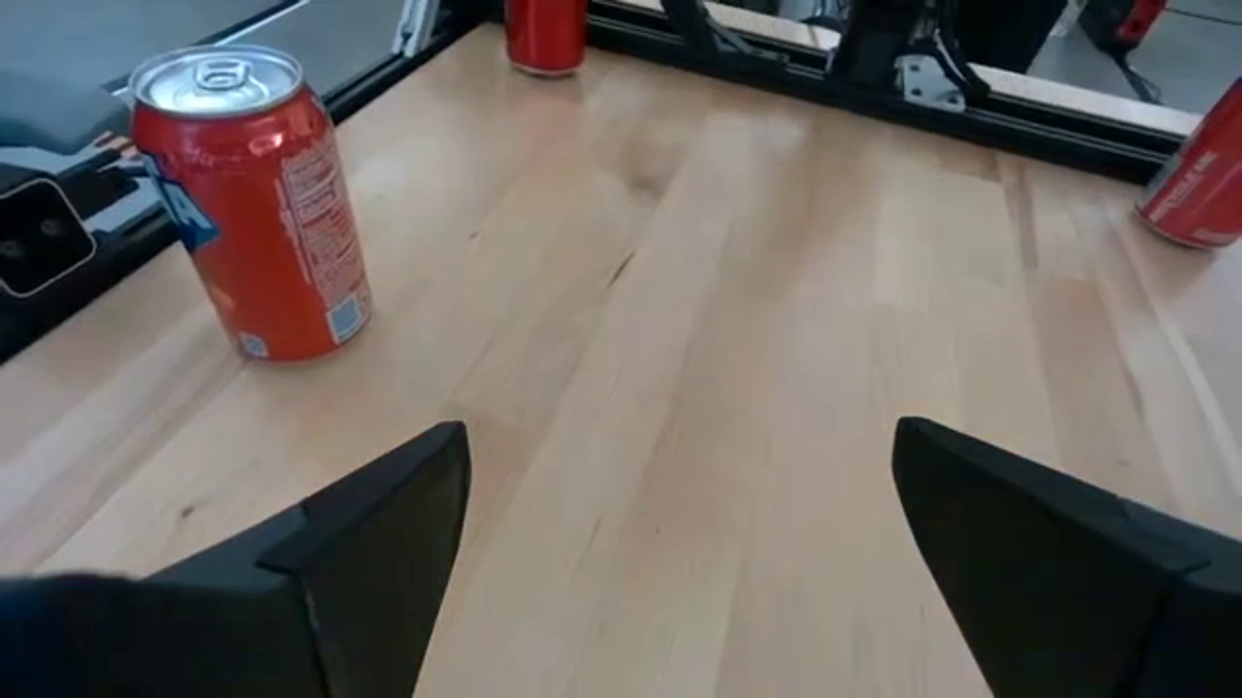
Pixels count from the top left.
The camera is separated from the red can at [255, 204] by 0.220 m.
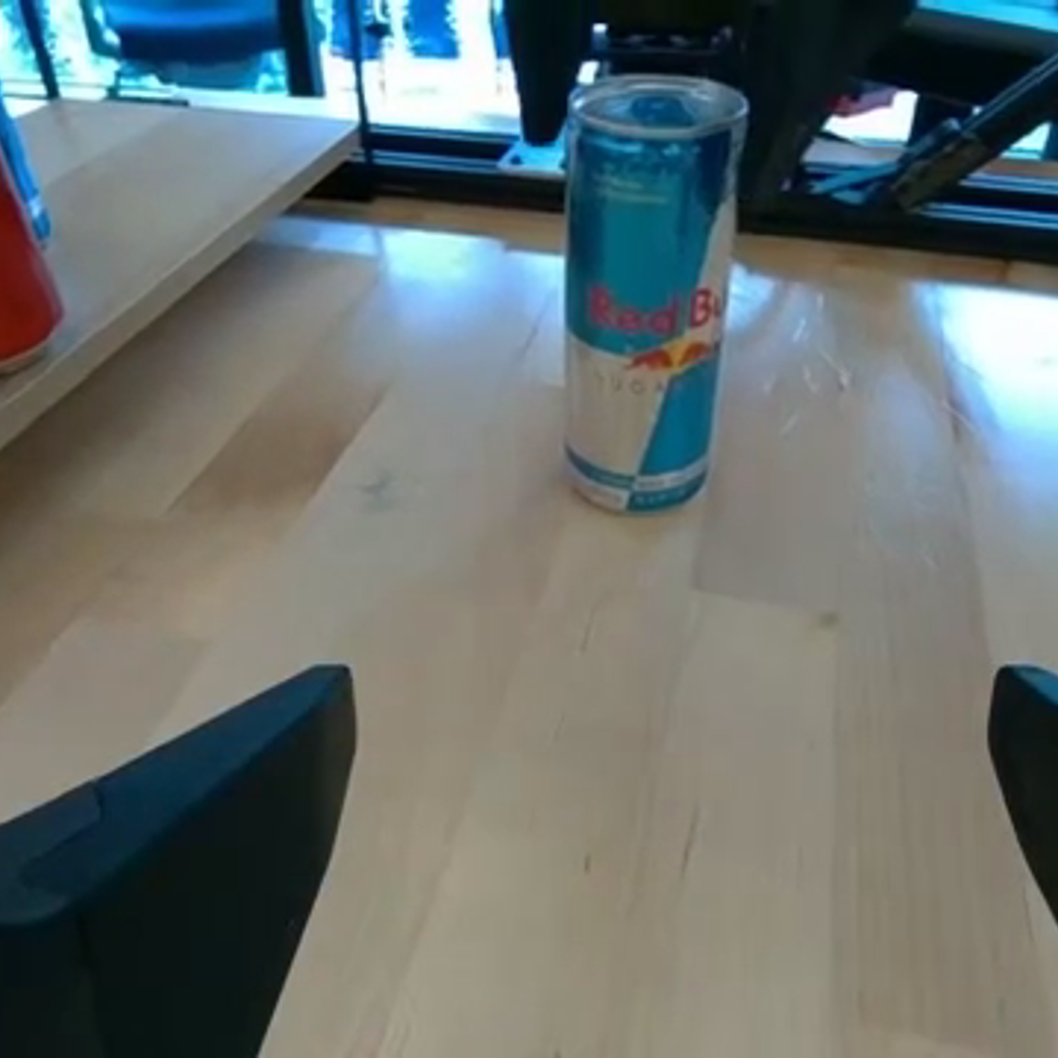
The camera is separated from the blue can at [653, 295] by 0.280 m.
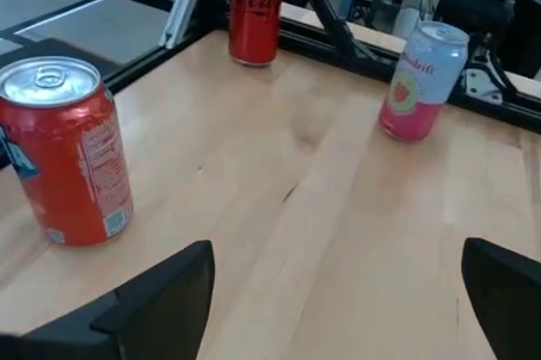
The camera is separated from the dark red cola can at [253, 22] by 0.477 m.
